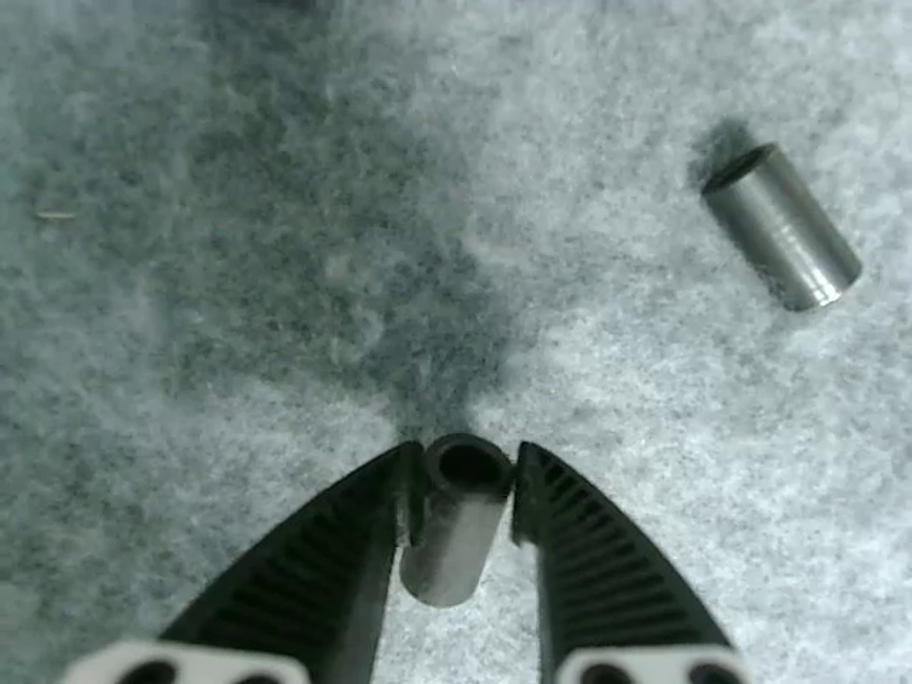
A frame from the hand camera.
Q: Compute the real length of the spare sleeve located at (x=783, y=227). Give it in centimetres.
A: 4 cm
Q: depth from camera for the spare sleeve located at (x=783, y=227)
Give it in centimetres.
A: 14 cm
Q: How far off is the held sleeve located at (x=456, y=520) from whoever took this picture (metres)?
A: 0.12 m
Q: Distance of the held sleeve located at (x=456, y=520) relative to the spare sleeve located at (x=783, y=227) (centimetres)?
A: 9 cm
